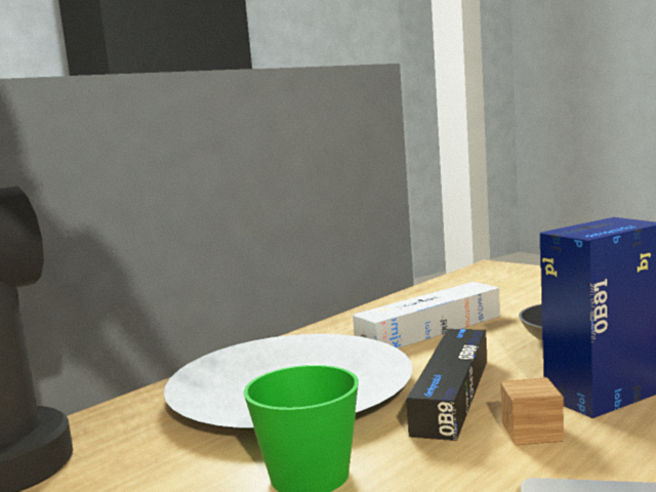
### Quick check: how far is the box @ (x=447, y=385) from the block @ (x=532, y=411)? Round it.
About 3 inches

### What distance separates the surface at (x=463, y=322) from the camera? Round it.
About 36 inches

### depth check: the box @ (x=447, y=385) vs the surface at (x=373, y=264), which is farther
The surface at (x=373, y=264)

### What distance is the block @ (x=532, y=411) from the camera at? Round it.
About 23 inches

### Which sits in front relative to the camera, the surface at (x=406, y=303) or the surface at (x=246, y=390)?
The surface at (x=246, y=390)

